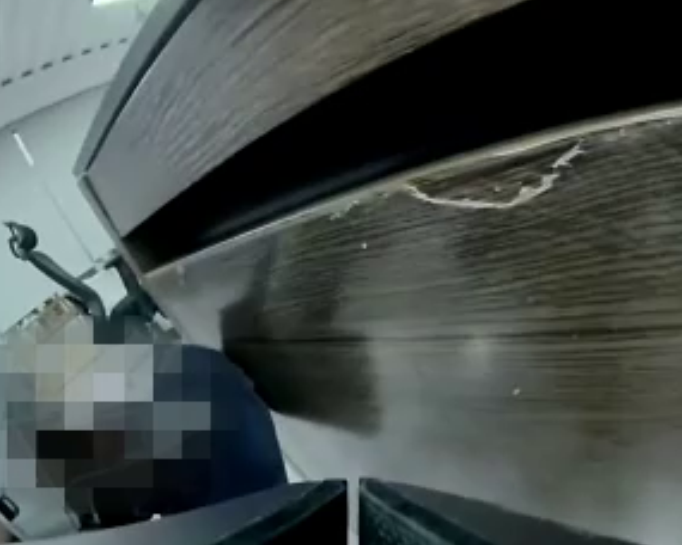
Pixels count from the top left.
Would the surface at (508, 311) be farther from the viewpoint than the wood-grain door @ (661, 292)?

yes

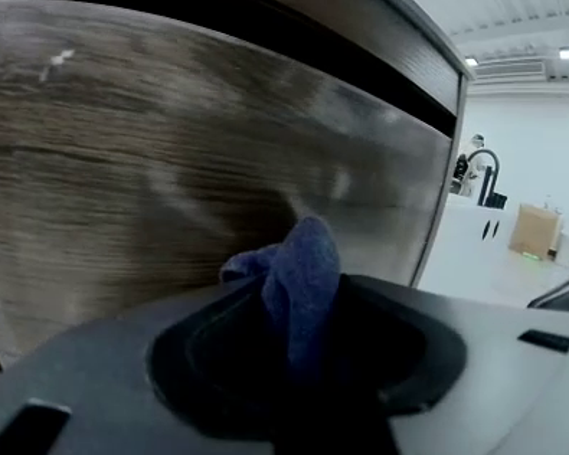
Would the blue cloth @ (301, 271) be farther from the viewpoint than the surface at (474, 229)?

no

